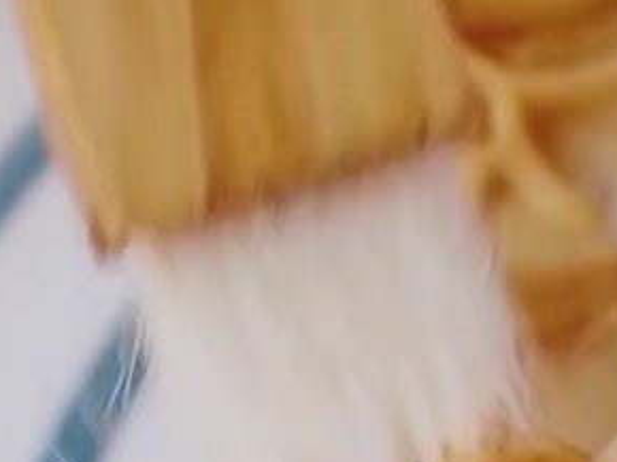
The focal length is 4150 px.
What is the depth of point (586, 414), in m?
0.32
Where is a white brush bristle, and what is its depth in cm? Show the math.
Location: (332, 343)
Opposite edges: (184, 433), (490, 245)
Size in the image = √((490 − 184)² + (433 − 245)²) = 359 px
Real size ≈ 2.2 cm
Distance from the camera = focal length × real size ÷ size in the image = 4150 × 2.2 ÷ 359 = 25.4 cm
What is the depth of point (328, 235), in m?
0.25
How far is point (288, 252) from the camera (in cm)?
25.0
